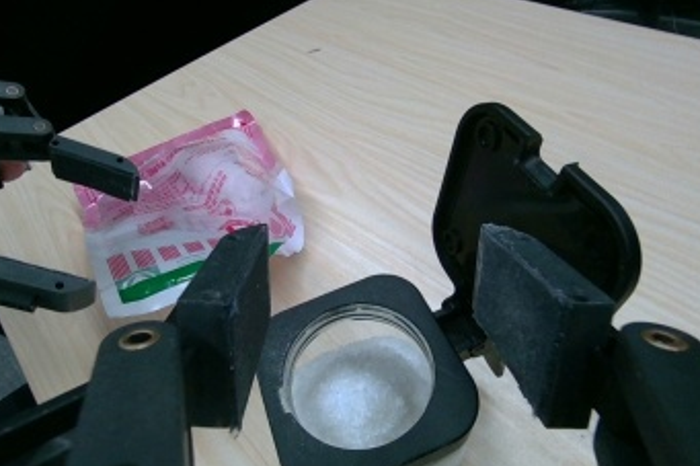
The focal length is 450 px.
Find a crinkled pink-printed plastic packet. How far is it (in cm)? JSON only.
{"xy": [216, 187], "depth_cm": 29.7}
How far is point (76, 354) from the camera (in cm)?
28.4
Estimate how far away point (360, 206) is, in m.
0.335
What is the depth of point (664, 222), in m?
0.290
